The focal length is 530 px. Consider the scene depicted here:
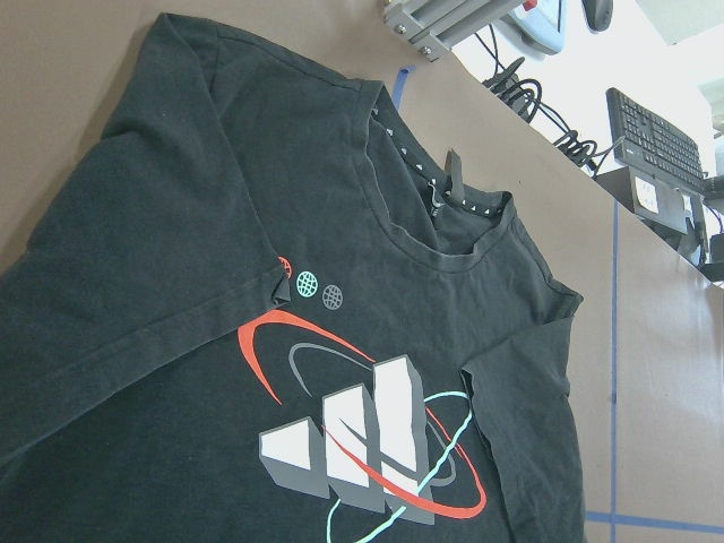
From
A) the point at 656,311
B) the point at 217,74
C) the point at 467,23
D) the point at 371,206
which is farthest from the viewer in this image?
the point at 656,311

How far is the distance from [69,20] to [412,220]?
270 mm

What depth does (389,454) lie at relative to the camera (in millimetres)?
388

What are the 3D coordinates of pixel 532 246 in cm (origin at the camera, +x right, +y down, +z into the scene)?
(17.7, -3.0, 54.9)

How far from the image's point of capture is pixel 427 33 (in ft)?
1.491

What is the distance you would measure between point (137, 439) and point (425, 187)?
0.302 meters

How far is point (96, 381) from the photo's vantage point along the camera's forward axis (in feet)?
0.856

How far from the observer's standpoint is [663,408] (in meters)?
0.708

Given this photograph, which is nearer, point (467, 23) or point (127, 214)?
point (127, 214)

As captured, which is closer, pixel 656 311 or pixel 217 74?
pixel 217 74

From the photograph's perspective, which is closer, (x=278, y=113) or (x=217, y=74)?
(x=217, y=74)

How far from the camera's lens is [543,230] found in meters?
0.580

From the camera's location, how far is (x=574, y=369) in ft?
1.883

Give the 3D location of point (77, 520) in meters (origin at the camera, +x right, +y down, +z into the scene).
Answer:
(-0.138, 0.119, 0.254)

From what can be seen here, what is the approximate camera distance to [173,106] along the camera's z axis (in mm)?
317

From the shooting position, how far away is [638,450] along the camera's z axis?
643 millimetres

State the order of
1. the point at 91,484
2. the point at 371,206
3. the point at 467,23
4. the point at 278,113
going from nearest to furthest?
the point at 91,484
the point at 278,113
the point at 371,206
the point at 467,23

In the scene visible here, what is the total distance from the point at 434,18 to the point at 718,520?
0.815m

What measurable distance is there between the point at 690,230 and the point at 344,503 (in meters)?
0.981

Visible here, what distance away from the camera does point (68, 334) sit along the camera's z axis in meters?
0.260

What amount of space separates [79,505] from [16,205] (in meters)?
0.151

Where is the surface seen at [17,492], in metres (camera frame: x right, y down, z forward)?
(-0.159, 0.101, 0.241)

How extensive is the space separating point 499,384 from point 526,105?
1.201ft
